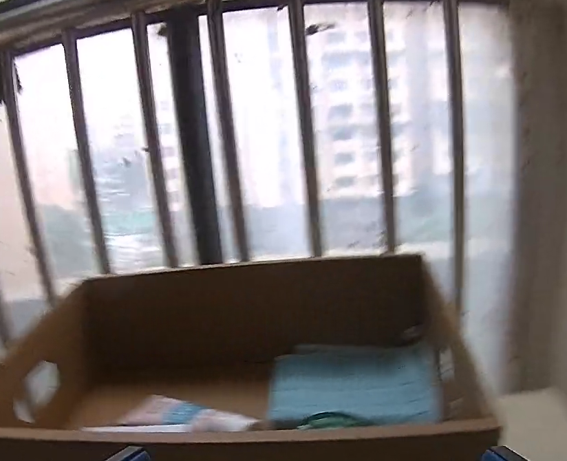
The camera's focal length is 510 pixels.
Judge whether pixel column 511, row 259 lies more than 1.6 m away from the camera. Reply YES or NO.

NO.

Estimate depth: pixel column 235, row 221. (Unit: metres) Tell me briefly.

Its depth is about 0.834 m.

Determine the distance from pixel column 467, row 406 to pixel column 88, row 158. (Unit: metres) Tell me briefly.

That's roughly 0.714 m.

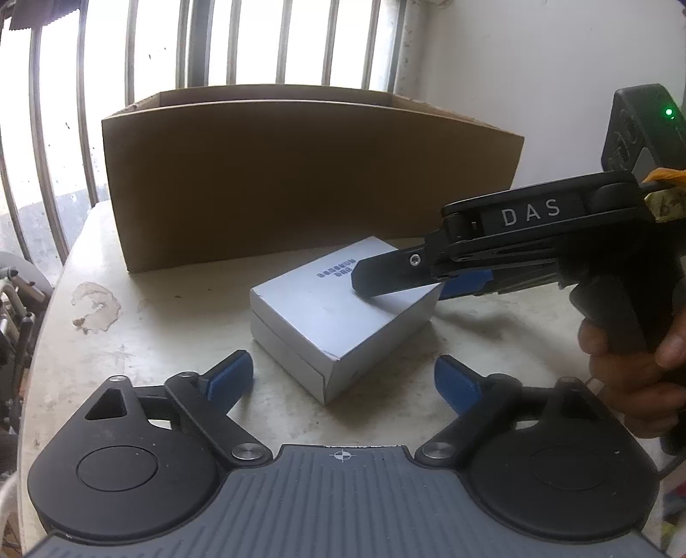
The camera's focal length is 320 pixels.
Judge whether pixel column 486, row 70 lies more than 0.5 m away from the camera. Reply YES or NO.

YES.

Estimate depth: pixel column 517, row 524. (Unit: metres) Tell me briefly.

Its depth is about 0.038 m.

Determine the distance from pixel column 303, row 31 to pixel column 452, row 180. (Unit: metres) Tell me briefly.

That's roughly 0.648 m.

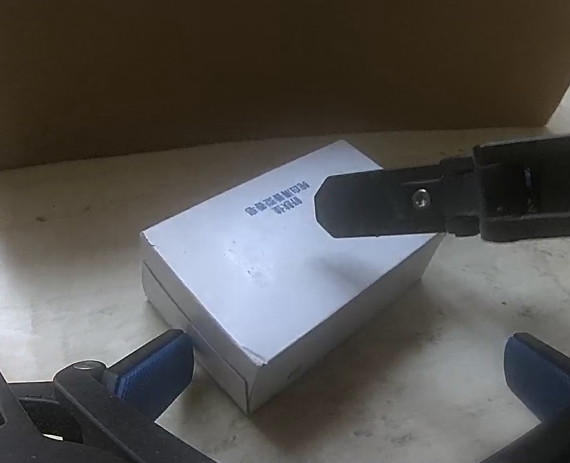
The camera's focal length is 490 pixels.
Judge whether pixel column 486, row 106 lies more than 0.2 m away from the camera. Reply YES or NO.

YES.

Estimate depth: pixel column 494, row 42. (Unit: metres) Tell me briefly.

Its depth is about 0.215 m.

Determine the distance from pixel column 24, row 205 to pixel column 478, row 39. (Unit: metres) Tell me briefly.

That's roughly 0.226 m.

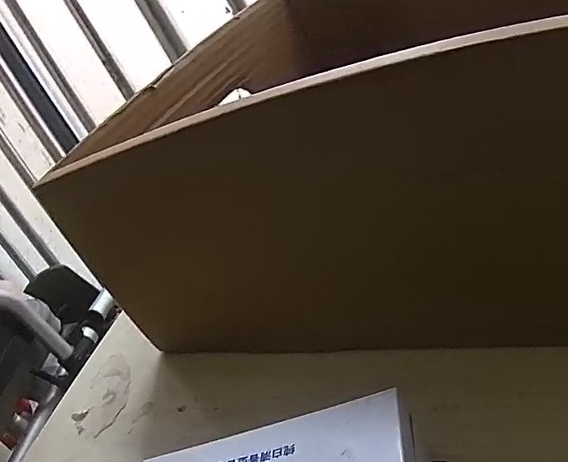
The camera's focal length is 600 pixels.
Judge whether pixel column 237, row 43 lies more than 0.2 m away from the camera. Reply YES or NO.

YES.

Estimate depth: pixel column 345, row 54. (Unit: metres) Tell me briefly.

Its depth is about 0.466 m.

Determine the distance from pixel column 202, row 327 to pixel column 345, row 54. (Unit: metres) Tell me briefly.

That's roughly 0.272 m.

